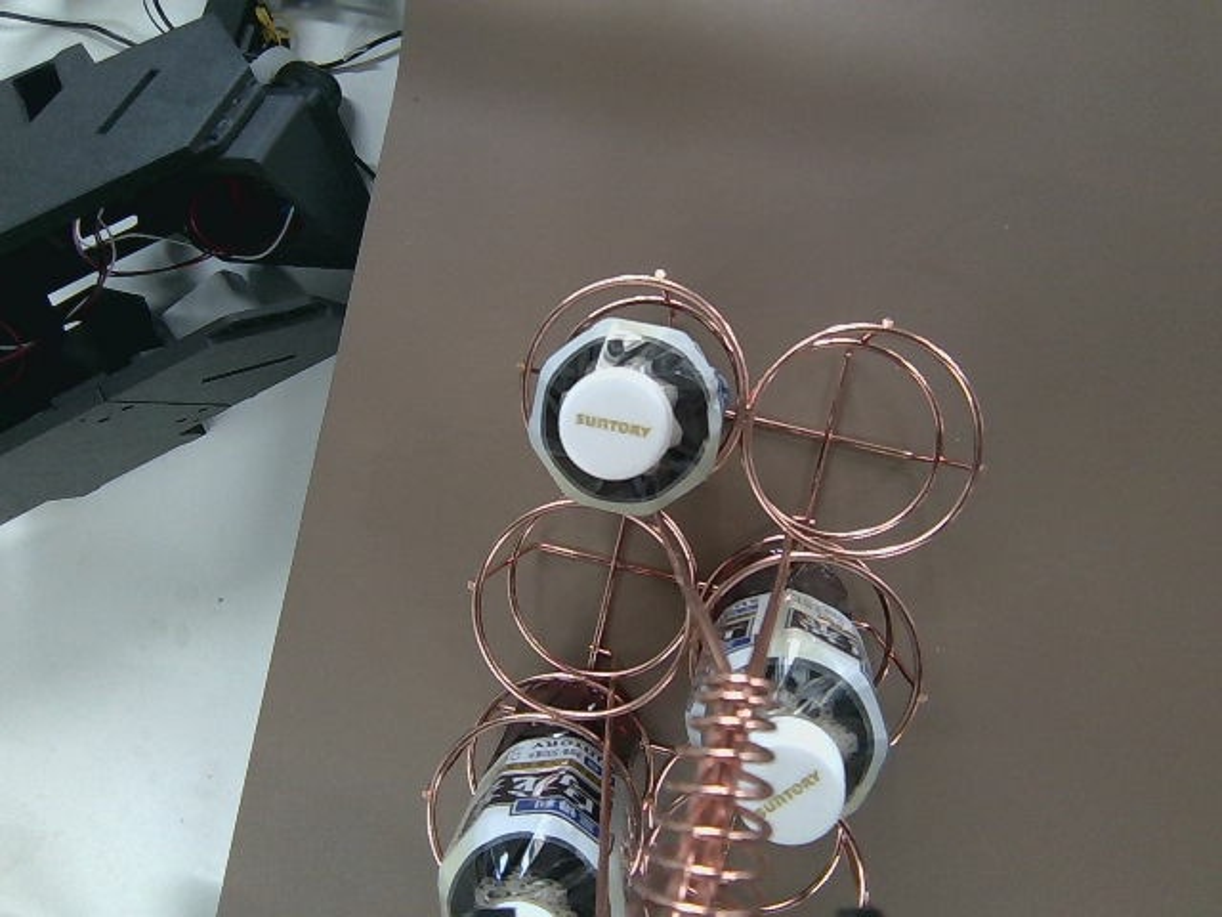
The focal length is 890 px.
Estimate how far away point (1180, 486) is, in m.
0.428
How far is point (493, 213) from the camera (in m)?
0.461
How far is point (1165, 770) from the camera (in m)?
0.434
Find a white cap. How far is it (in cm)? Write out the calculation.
Position in the image: (617, 415)
Edge pixels: (561, 442), (671, 403)
Apparent size = sqrt((671 - 561)**2 + (442 - 403)**2) = 117 px
Actual size ~ 3.4 cm
Depth = focal length * actual size / apparent size = 890 * 3.4 / 117 = 25.9 cm
